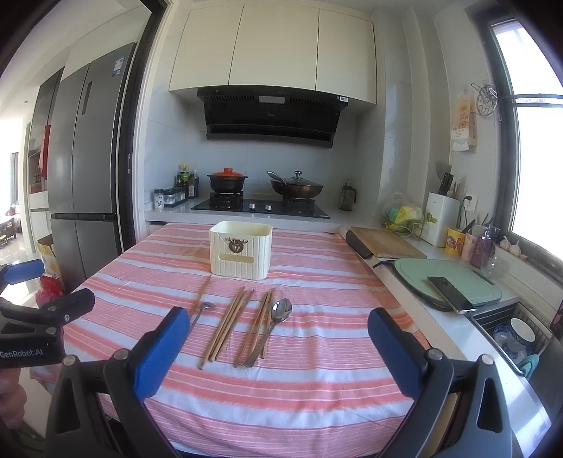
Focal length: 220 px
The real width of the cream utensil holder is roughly 16.3 cm.
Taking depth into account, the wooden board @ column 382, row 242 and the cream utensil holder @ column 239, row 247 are 52.5 cm apart.
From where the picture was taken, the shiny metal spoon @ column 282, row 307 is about 44.5 cm away.
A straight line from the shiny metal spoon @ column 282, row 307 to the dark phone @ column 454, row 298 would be 40.9 cm long.
